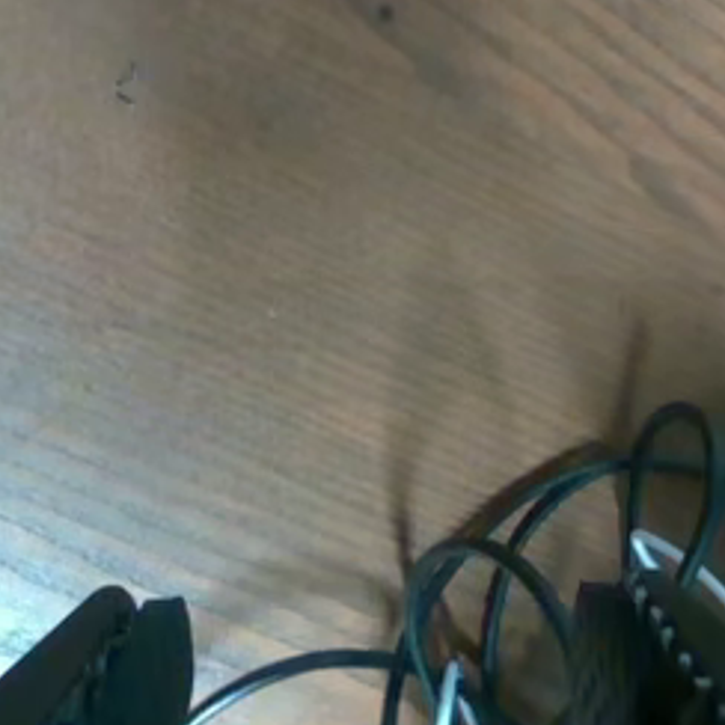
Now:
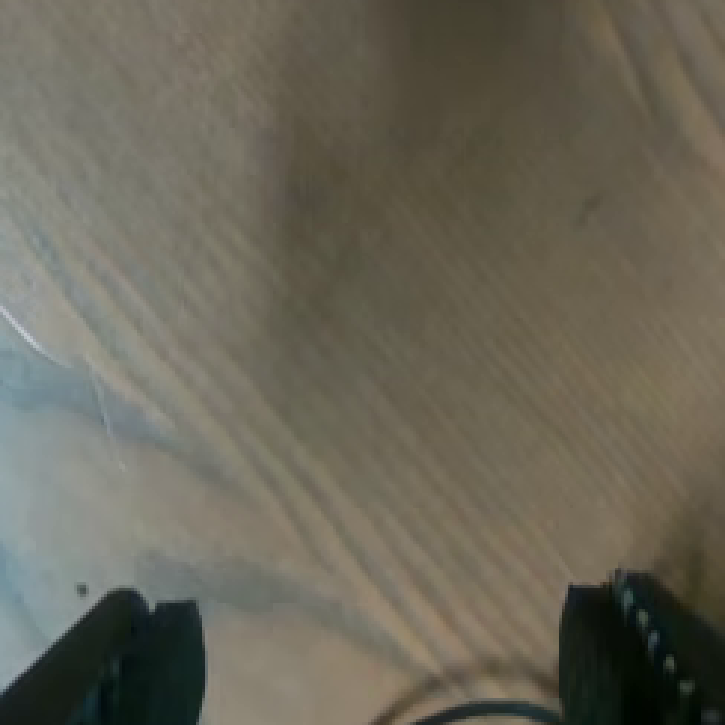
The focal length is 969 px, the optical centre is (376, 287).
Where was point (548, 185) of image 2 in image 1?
[71, 74]
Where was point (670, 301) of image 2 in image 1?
[281, 143]
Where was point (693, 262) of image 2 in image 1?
[291, 89]
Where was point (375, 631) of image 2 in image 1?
hidden
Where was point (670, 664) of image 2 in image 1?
on the gripper
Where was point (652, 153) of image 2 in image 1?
out of view
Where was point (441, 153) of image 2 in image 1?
out of view
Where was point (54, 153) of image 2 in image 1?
out of view
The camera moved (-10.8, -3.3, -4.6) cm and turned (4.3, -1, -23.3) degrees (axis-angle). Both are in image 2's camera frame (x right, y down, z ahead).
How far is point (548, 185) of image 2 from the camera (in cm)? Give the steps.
Same point in image 1: (71, 74)
Lens distortion: small
Without the rotation = (71, 74) rotated by (-4.3, 1, 23.3) degrees = (186, 51)
Disparity in x = 186 - 548 = -362 px
Pixels from centre = 186 - 376 = -190 px
Depth = (focal length · move right - pixels from centre · move ahead) / disparity = (969 · (-10.8) - (-190) · (-4.6)) / (-362) = (-10465.2 - 874) / (-362) = -11339.2 / (-362) = 31.3 cm
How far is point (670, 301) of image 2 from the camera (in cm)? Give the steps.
Same point in image 1: (281, 143)
Lens distortion: small
Without the rotation = (281, 143) rotated by (-4.3, 1, 23.3) degrees = (348, 193)
Disparity in x = 348 - 670 = -322 px
Pixels from centre = 348 - 376 = -28 px
Depth = (focal length · move right - pixels from centre · move ahead) / disparity = (969 · (-10.8) - (-28) · (-4.6)) / (-322) = (-10465.2 - 128.8) / (-322) = -10594 / (-322) = 32.9 cm
